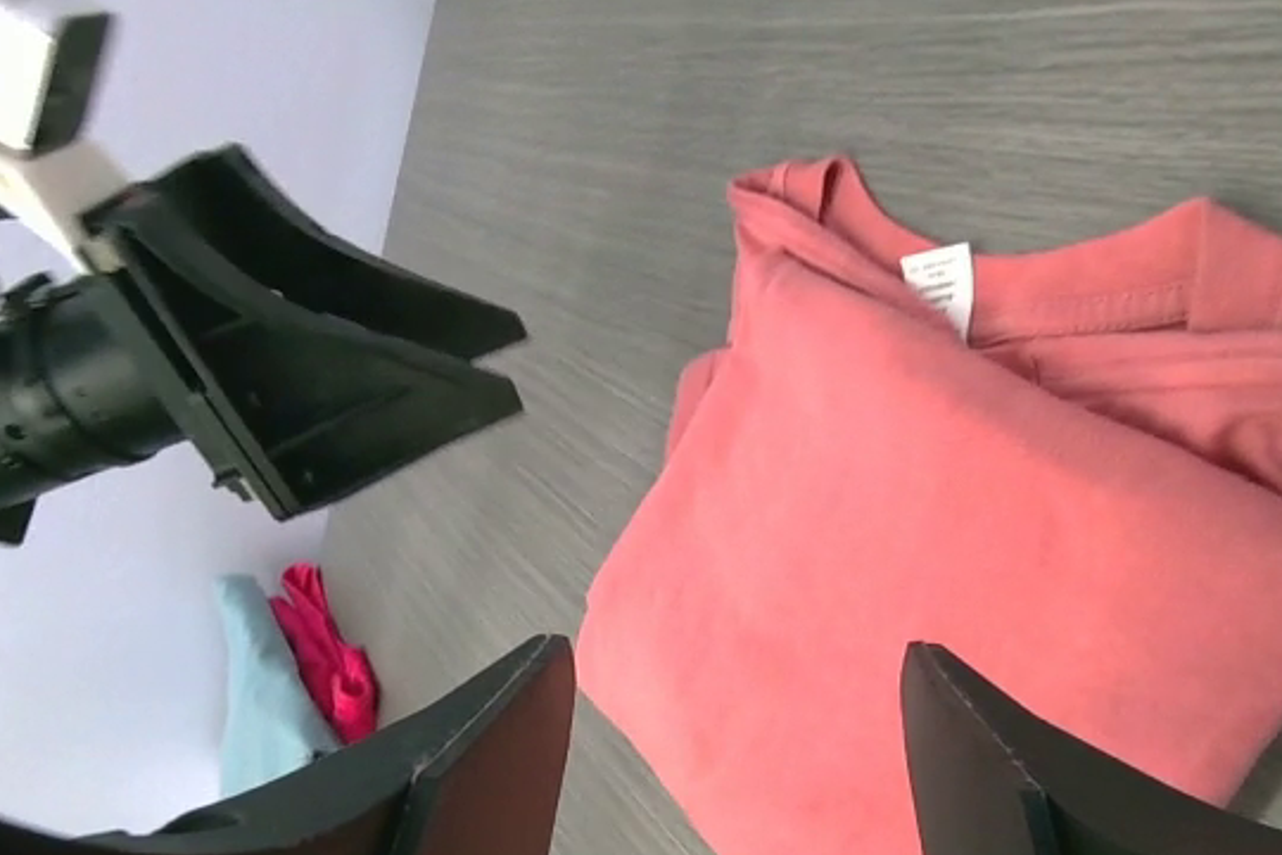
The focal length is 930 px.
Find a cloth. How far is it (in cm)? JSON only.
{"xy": [1081, 495], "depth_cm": 21.9}
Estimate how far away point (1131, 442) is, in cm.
21.7
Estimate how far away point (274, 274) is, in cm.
33.7
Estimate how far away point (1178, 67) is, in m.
0.246
